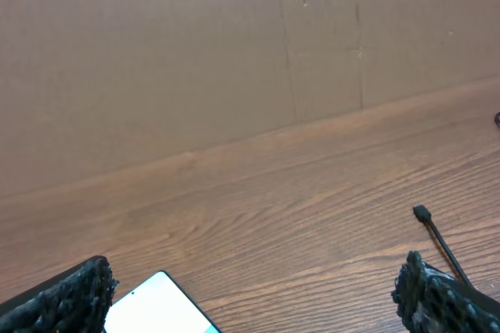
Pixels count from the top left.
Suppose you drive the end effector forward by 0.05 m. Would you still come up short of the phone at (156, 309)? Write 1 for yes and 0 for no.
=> 1
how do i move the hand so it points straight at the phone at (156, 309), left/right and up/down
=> 0.103 m to the left and 0.183 m down.
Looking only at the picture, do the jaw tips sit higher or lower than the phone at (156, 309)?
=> Higher.
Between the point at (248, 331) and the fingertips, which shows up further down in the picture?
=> The point at (248, 331).
